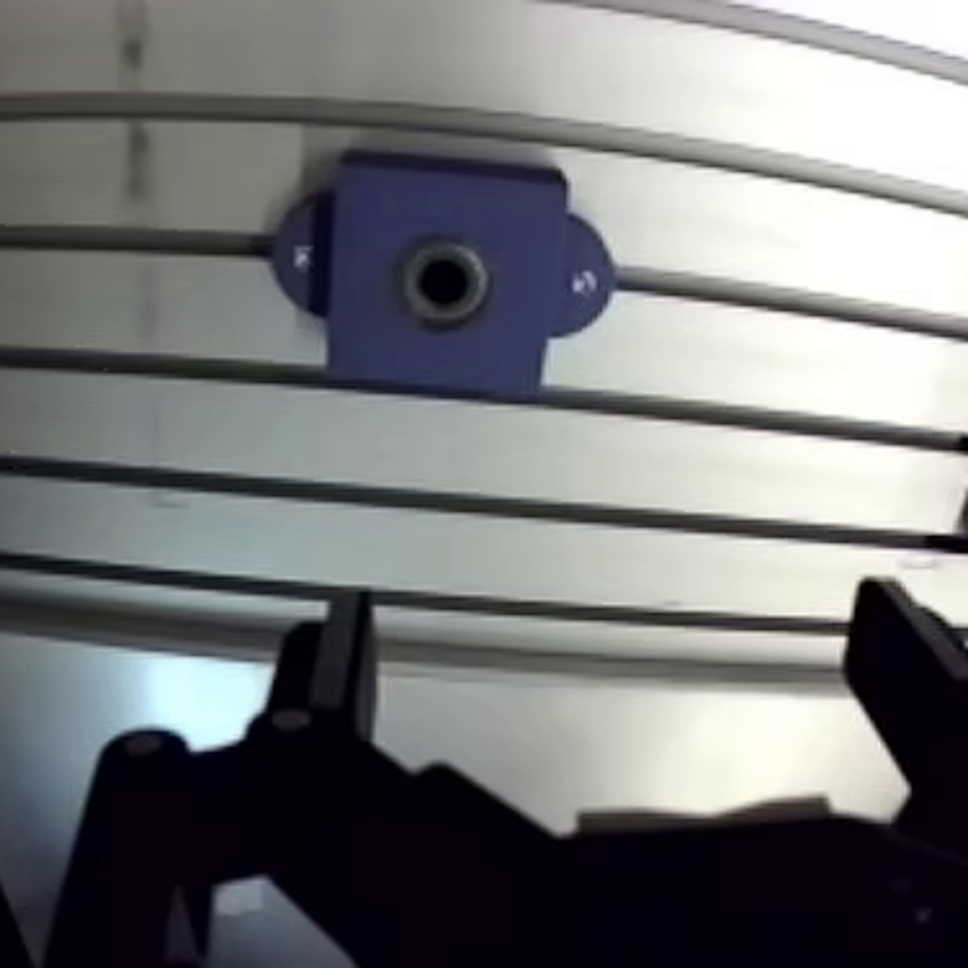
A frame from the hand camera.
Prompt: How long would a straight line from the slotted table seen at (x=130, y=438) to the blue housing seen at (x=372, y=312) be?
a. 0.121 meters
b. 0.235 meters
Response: a

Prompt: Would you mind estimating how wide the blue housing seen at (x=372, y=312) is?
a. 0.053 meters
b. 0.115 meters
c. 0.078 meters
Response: c

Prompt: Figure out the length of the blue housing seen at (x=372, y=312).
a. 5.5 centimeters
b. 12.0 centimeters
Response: b

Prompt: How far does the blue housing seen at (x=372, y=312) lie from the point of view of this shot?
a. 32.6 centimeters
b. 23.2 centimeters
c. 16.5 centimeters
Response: a

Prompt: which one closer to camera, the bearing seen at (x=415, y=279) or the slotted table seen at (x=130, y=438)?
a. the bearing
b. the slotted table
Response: a

